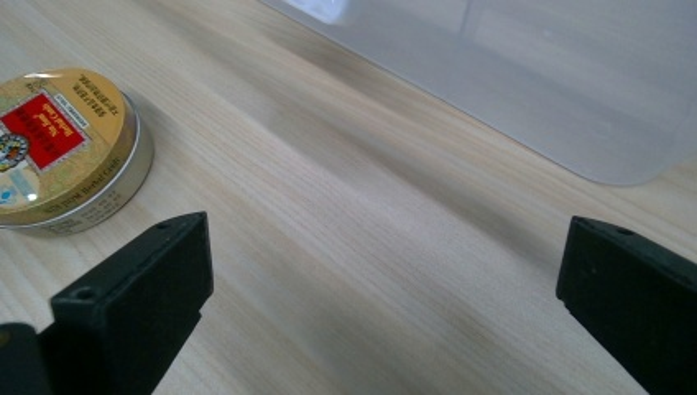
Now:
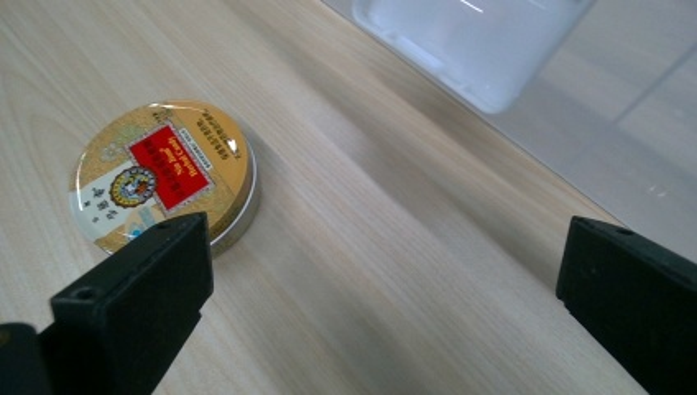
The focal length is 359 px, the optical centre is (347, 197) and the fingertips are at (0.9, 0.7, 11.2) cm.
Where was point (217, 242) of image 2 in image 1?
[102, 198]
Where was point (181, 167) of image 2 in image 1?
[56, 129]
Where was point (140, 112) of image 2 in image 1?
[12, 85]
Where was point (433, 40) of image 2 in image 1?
out of view
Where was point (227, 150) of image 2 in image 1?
[104, 108]
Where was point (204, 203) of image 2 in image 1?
[80, 158]
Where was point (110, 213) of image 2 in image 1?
out of view
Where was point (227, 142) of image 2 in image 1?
[104, 101]
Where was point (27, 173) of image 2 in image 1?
out of view
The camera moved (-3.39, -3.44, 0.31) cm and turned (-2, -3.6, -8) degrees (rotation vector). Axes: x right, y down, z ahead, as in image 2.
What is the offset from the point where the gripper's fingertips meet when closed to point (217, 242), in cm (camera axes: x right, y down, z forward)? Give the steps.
Same point in image 1: (102, 198)
Lens distortion: small
Corrected for the turn = (102, 198) rotated by (2, 3.6, 8) degrees = (136, 154)
Parallax in y = 154 - 242 = -88 px
Pixels from centre = 154 - 197 = -43 px
Depth = (focal length · move down - pixels from centre · move ahead) / parallax = (359 · (-3.44) - (-43) · 0.31) / (-88) = (-1234.96 - (-13.33)) / (-88) = -1221.63 / (-88) = 13.9 cm
Right of the camera = (x - centre x) · depth / focal length = (217 - 347) · 13.9 / 359 = -5.0 cm
Down from the camera = (y - centre y) · depth / focal length = (242 - 197) · 13.9 / 359 = 1.7 cm
From the fingertips = (right, down, depth) - fingertips = (-5.0, 1.7, 13.9) - (0.9, 0.7, 11.2) = (-5.9, 1.0, 2.7) cm
Between the fingers? no
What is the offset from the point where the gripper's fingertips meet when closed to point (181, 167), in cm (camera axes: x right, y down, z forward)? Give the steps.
Same point in image 1: (56, 129)
Lens distortion: small
Corrected for the turn = (56, 129) rotated by (2, 3.6, 8) degrees = (102, 82)
Parallax in y = 82 - 167 = -85 px
Pixels from centre = 82 - 197 = -115 px
Depth = (focal length · move down - pixels from centre · move ahead) / parallax = (359 · (-3.44) - (-115) · 0.31) / (-85) = (-1234.96 - (-35.65)) / (-85) = -1199.31 / (-85) = 14.1 cm
Right of the camera = (x - centre x) · depth / focal length = (181 - 347) · 14.1 / 359 = -6.5 cm
Down from the camera = (y - centre y) · depth / focal length = (167 - 197) · 14.1 / 359 = -1.2 cm
From the fingertips = (right, down, depth) - fingertips = (-6.5, -1.2, 14.1) - (0.9, 0.7, 11.2) = (-7.4, -1.9, 2.9) cm
Between the fingers? no
